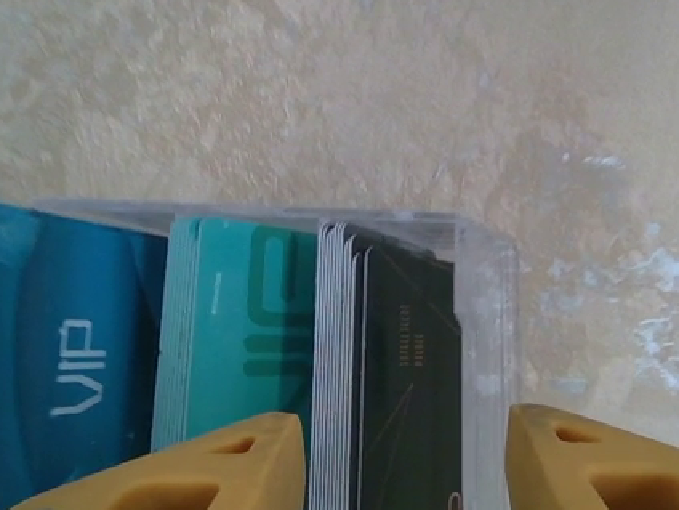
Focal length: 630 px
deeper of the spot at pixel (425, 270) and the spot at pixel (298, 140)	The spot at pixel (298, 140)
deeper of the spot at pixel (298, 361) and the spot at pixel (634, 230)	The spot at pixel (634, 230)
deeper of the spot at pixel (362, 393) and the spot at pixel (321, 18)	The spot at pixel (321, 18)
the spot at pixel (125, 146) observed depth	8.6 in
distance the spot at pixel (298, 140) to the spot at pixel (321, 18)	1.8 in
